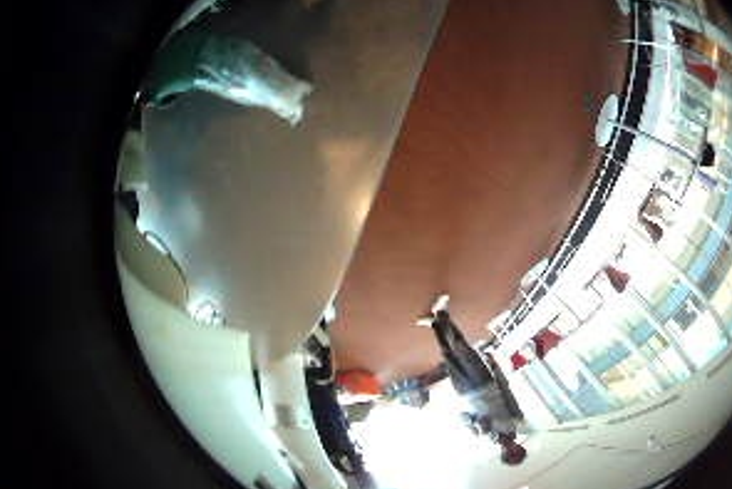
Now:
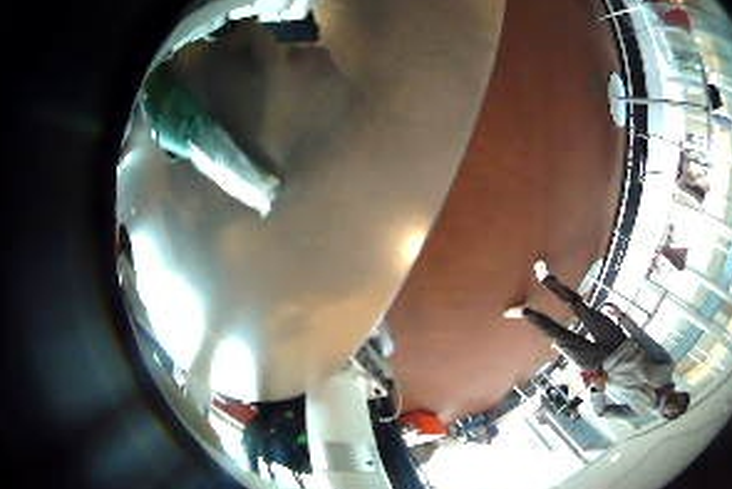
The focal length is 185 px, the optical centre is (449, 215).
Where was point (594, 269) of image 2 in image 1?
[538, 267]
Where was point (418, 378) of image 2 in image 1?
[359, 339]
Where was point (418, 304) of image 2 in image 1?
[363, 273]
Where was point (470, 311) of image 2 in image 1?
[413, 285]
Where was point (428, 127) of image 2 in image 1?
[308, 273]
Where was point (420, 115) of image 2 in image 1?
[301, 267]
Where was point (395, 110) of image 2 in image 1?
[282, 265]
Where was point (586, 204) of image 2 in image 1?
[544, 208]
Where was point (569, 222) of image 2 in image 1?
[523, 220]
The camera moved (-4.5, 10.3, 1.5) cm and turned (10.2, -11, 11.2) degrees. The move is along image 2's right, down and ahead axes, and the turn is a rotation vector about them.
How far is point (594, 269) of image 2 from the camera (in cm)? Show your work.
Match in image 1: (538, 267)
Lens distortion: too large to triangulate
Estimated depth ≈ 206.3 cm
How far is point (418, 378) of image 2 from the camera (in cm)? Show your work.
Match in image 1: (359, 339)
Lens distortion: too large to triangulate
Estimated depth ≈ 135.7 cm
